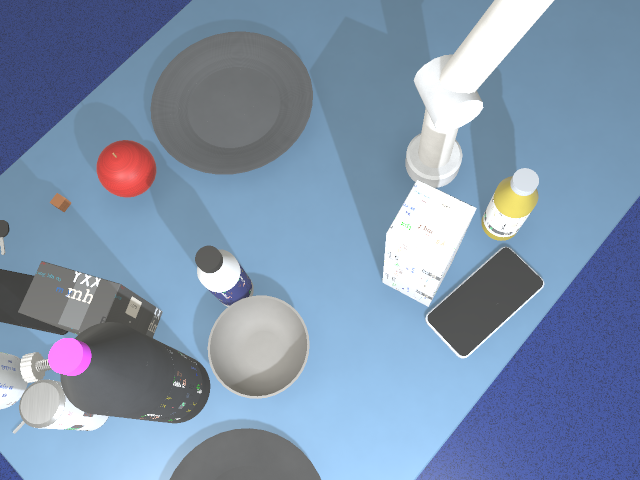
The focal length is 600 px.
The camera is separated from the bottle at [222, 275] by 70.8 centimeters.
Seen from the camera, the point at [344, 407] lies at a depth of 76.8 centimeters.
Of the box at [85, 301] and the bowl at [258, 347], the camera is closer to the box.
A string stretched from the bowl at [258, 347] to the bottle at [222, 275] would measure 14.0 centimeters.
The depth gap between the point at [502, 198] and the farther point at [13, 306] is 11.1 centimeters.
